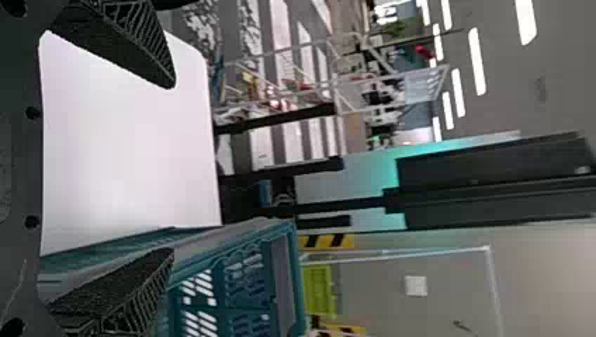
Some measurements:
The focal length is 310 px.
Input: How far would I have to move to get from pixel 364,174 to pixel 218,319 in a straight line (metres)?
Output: About 1.78 meters.
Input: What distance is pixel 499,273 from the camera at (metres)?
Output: About 1.84 meters.
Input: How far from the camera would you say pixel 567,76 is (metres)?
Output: About 2.85 meters.
